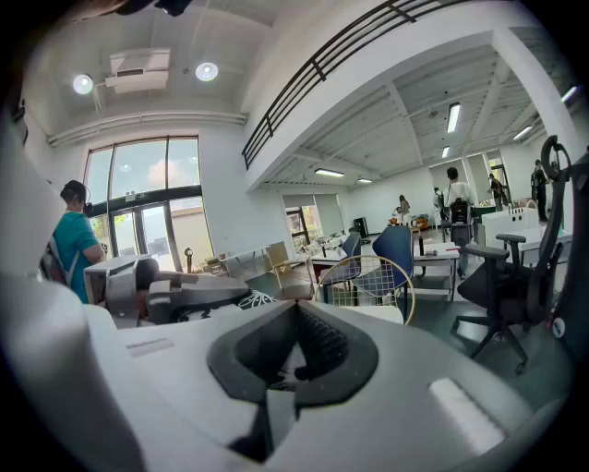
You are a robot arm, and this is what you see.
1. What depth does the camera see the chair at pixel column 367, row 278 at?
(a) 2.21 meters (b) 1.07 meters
(b)
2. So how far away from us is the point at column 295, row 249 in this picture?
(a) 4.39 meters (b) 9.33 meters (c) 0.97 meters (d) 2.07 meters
(a)
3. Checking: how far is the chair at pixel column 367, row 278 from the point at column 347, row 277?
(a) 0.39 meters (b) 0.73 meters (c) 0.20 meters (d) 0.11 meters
(c)
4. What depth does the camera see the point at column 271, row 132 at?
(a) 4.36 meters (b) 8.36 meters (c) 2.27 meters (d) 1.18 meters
(c)
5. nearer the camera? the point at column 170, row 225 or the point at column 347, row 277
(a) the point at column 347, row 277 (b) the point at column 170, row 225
(a)
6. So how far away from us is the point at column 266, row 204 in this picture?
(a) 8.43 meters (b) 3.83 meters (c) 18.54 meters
(b)
